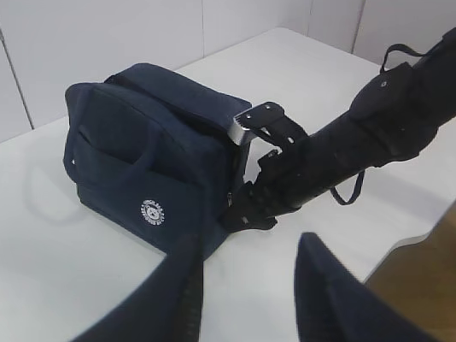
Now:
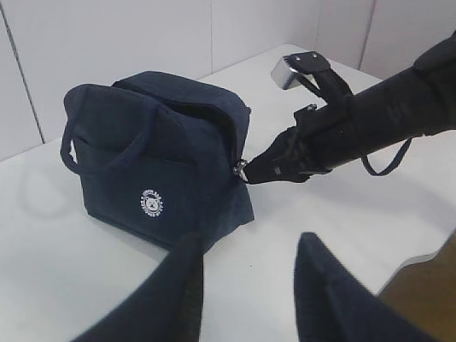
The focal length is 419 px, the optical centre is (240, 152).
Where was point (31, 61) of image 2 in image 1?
[17, 46]
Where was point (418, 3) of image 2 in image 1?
out of view
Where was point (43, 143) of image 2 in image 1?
[33, 128]
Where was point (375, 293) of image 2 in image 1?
[366, 276]
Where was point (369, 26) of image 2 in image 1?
[361, 10]
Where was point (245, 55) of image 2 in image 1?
[237, 38]
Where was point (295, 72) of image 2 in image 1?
moved
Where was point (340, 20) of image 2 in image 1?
[332, 3]
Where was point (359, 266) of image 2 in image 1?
[351, 248]
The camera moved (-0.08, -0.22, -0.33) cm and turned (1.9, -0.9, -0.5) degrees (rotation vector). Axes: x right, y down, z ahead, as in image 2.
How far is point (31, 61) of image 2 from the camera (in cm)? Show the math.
In image 1: (17, 46)
Lens distortion: small
With the camera's turn undone = (17, 46) rotated by (-1.9, 0.9, 0.5) degrees = (28, 60)
Disparity in x = 28 - 31 = -3 px, too small to triangulate
Depth by eye ≈ 64.0 cm
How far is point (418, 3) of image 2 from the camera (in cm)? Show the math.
In image 1: out of view, so can't triangulate
Depth by eye ≈ 126.7 cm
